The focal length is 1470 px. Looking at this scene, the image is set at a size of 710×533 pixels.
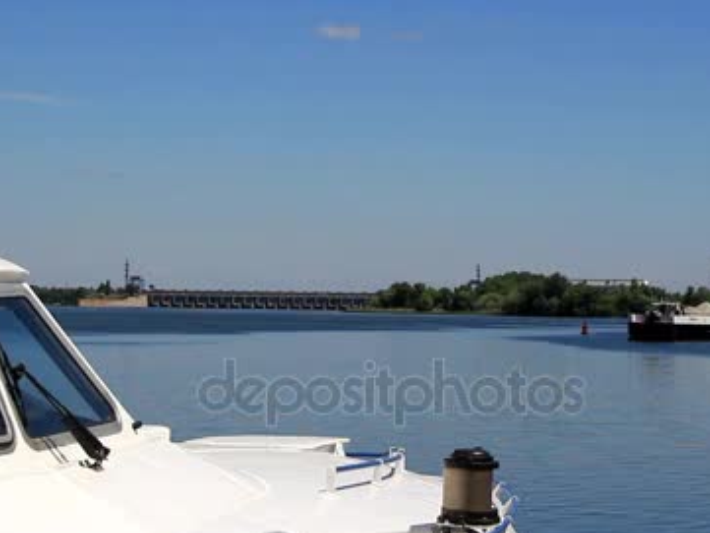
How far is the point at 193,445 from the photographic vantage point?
36.5 feet

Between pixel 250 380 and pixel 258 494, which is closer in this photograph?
pixel 258 494

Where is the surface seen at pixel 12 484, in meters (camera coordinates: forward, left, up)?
(6.71, 1.55, -0.99)

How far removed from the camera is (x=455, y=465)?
290 inches

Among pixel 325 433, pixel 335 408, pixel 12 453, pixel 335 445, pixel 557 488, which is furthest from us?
pixel 335 408

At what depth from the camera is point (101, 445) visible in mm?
7501

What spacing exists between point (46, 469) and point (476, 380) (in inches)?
2823

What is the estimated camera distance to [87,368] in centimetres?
817

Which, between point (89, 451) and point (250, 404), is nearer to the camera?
point (89, 451)

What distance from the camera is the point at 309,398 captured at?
58208 mm

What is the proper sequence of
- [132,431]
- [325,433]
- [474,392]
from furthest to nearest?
[474,392]
[325,433]
[132,431]

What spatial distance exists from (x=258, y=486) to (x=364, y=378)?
7034 centimetres

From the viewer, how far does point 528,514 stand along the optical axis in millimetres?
27684

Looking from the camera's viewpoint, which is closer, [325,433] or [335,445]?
[335,445]

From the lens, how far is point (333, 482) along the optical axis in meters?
8.87

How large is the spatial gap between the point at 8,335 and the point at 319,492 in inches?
85.6

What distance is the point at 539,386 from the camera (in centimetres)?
7303

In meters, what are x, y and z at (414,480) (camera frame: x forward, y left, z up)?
(9.84, -0.39, -1.43)

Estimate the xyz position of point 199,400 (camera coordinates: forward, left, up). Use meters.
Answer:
(51.99, 5.46, -4.71)

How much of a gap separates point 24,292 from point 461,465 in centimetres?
255

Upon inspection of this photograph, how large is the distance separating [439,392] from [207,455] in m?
54.8

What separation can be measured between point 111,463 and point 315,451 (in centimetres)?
356

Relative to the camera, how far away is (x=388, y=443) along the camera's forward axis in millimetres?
38356
